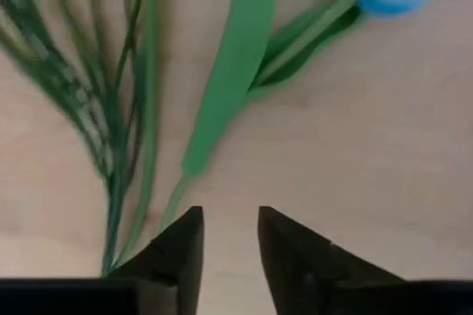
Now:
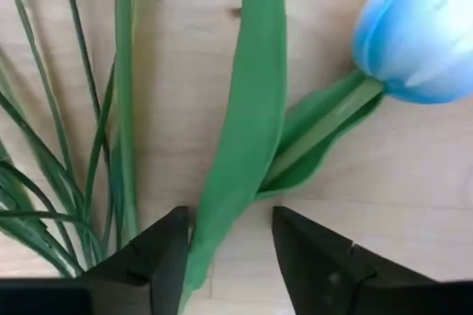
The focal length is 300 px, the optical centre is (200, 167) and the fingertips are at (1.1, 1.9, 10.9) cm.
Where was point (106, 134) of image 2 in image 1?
[134, 38]
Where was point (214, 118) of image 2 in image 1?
[219, 27]
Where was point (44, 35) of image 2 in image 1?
out of view
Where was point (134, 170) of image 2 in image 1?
[156, 73]
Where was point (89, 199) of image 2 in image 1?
[116, 93]
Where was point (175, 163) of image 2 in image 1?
[190, 67]
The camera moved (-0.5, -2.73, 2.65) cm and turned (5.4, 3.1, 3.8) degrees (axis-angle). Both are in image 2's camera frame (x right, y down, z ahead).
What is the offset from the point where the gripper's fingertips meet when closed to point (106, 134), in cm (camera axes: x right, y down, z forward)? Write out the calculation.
In image 1: (134, 38)
Lens distortion: small
Corrected for the turn = (134, 38) rotated by (-5.4, -3.1, -3.8) degrees = (112, 74)
Disparity in y = 74 - 134 = -60 px
Pixels from centre = 74 - 167 = -93 px
Depth = (focal length × move down - pixels from centre × move ahead) / disparity = (300 × (-2.73) - (-93) × 2.65) / (-60) = (-819 - (-246.45)) / (-60) = -572.55 / (-60) = 9.5 cm
Right of the camera = (x - centre x) × depth / focal length = (106 - 200) × 9.5 / 300 = -3.0 cm
Down from the camera = (y - centre y) × depth / focal length = (134 - 167) × 9.5 / 300 = -1.0 cm
From the fingertips = (right, down, depth) - fingertips = (-3.0, -1.0, 9.5) - (1.1, 1.9, 10.9) = (-4.1, -2.9, -1.4) cm
Between the fingers? no
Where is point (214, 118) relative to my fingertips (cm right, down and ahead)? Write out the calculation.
In image 1: (219, 27)
Lens distortion: small
Corrected for the turn = (219, 27) rotated by (-5.4, -3.1, -3.8) degrees = (194, 60)
Disparity in y = 60 - 118 = -58 px
Pixels from centre = 60 - 167 = -107 px
Depth = (focal length × move down - pixels from centre × move ahead) / disparity = (300 × (-2.73) - (-107) × 2.65) / (-58) = (-819 - (-283.55)) / (-58) = -535.45 / (-58) = 9.2 cm
Right of the camera = (x - centre x) × depth / focal length = (214 - 200) × 9.2 / 300 = 0.4 cm
Down from the camera = (y - centre y) × depth / focal length = (118 - 167) × 9.2 / 300 = -1.5 cm
From the fingertips = (right, down, depth) - fingertips = (0.4, -1.5, 9.2) - (1.1, 1.9, 10.9) = (-0.7, -3.4, -1.7) cm
Between the fingers? no
